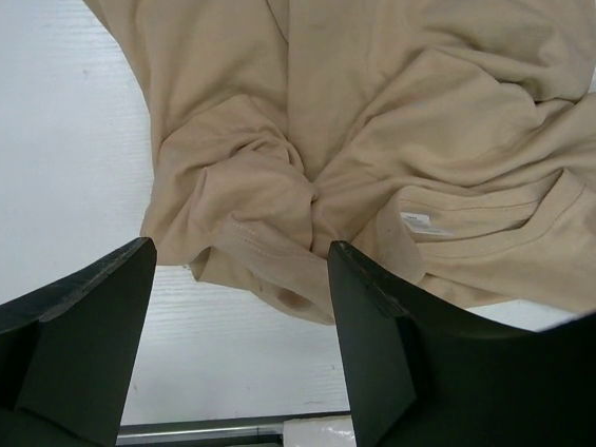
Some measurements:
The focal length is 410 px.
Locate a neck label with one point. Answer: (417, 220)
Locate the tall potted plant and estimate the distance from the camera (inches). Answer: tall potted plant not visible
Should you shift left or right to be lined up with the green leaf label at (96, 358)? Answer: not in the image
